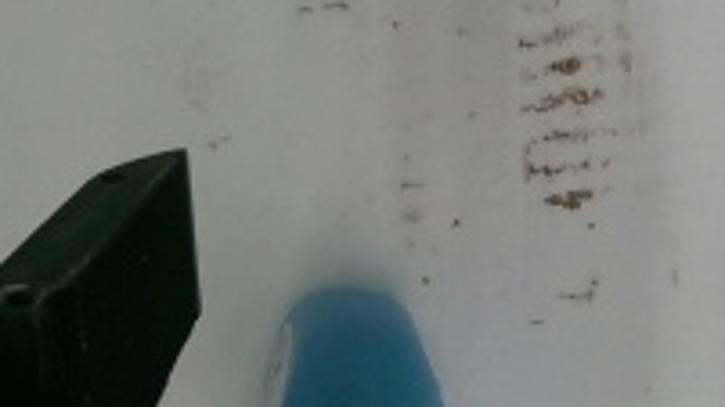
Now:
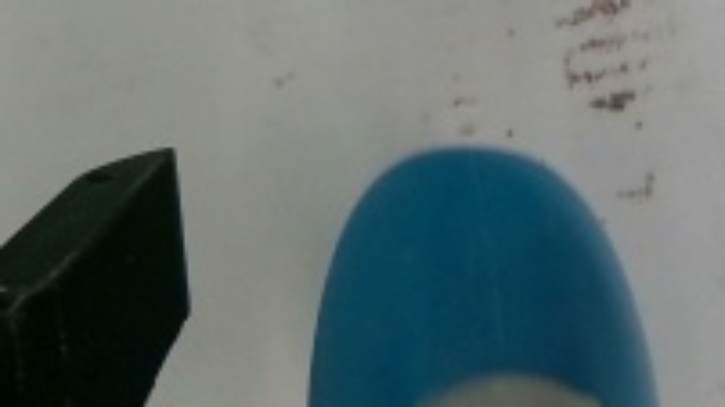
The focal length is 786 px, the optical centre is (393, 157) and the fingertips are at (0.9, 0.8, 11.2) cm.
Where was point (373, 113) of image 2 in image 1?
[313, 188]
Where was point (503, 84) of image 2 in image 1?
[456, 170]
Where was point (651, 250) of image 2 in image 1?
[583, 354]
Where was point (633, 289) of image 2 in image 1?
[561, 391]
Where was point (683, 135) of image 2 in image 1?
[634, 240]
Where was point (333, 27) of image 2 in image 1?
[278, 88]
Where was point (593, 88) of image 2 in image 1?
[550, 183]
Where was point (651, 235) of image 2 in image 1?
[585, 340]
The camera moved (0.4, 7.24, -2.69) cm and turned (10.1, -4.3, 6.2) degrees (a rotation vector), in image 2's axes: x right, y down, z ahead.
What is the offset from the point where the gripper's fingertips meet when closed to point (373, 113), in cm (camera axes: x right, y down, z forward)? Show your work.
Same point in image 1: (313, 188)
Lens distortion: small
Corrected for the turn = (313, 188) rotated by (-10.1, 4.3, -6.2) degrees = (383, 334)
Parallax in y = 334 - 113 = 221 px
Pixels from centre = 334 - 157 = 177 px
Depth = (focal length * move down - pixels from centre * move ahead) / parallax = (786 * 7.24 - 177 * (-2.69)) / 221 = (5690.64 - (-476.13)) / 221 = 6166.77 / 221 = 27.9 cm
Right of the camera = (x - centre x) * depth / focal length = (373 - 393) * 27.9 / 786 = -0.7 cm
Down from the camera = (y - centre y) * depth / focal length = (113 - 157) * 27.9 / 786 = -1.6 cm
From the fingertips = (right, down, depth) - fingertips = (-0.7, -1.6, 27.9) - (0.9, 0.8, 11.2) = (-1.6, -2.4, 16.7) cm
Would closing now pinch that exact spot? no
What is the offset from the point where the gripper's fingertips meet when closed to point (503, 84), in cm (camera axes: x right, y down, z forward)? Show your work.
Same point in image 1: (456, 170)
Lens distortion: small
Corrected for the turn = (456, 170) rotated by (-10.1, 4.3, -6.2) degrees = (526, 301)
Parallax in y = 301 - 84 = 217 px
Pixels from centre = 301 - 157 = 144 px
Depth = (focal length * move down - pixels from centre * move ahead) / parallax = (786 * 7.24 - 144 * (-2.69)) / 217 = (5690.64 - (-387.36)) / 217 = 6078 / 217 = 28.0 cm
Right of the camera = (x - centre x) * depth / focal length = (503 - 393) * 28.0 / 786 = 3.9 cm
Down from the camera = (y - centre y) * depth / focal length = (84 - 157) * 28.0 / 786 = -2.6 cm
From the fingertips = (right, down, depth) - fingertips = (3.9, -2.6, 28.0) - (0.9, 0.8, 11.2) = (3.0, -3.4, 16.8) cm
Would closing now pinch that exact spot? no
